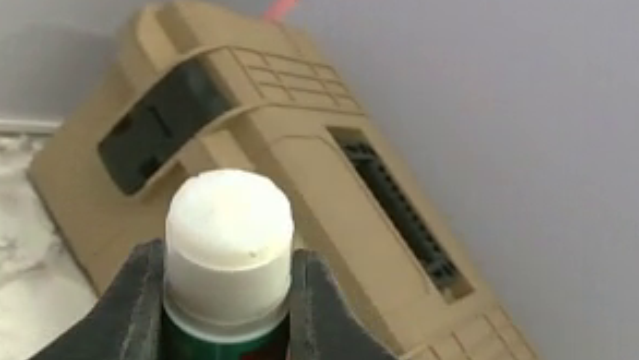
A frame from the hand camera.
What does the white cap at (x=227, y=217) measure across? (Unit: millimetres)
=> 17
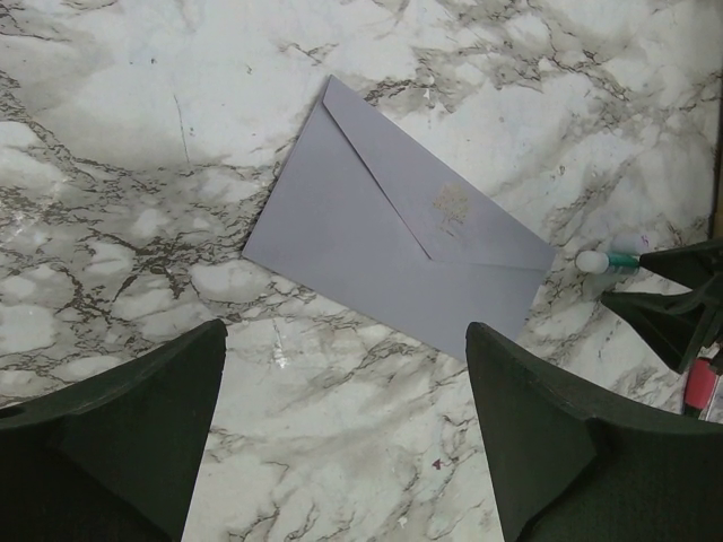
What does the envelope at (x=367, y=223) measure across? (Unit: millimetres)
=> 109
